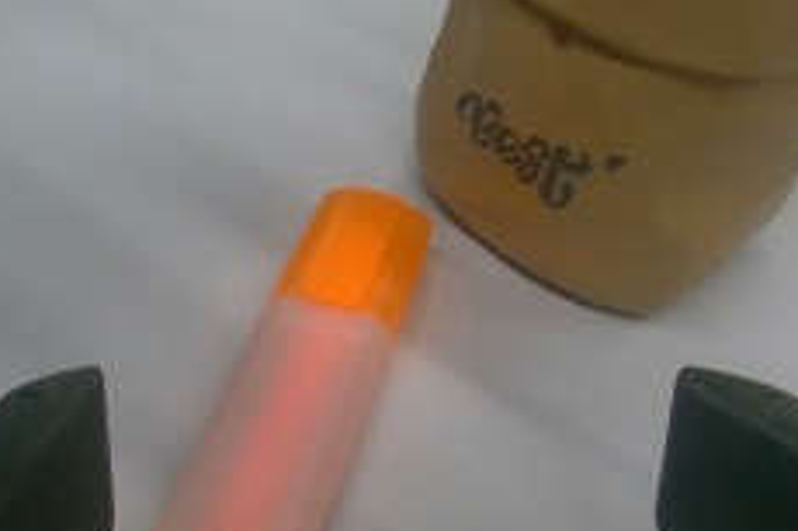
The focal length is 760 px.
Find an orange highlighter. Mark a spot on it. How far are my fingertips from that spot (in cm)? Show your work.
Where the fingertips would meet: at (361, 405), depth ≈ 11.2 cm
Orange highlighter: at (261, 501), depth ≈ 12.5 cm
Forward = object depth − fingertip depth = 12.5 − 11.2 = 1.3 cm
Right of the fingertips ≈ -1.5 cm
Down from the fingertips ≈ 1.7 cm
Total distance = √(forward² + right² + down²) = √(1.3² + (-1.5)² + 1.7²) = 2.6 cm
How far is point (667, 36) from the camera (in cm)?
11.7
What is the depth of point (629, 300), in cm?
15.9
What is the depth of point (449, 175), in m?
0.17
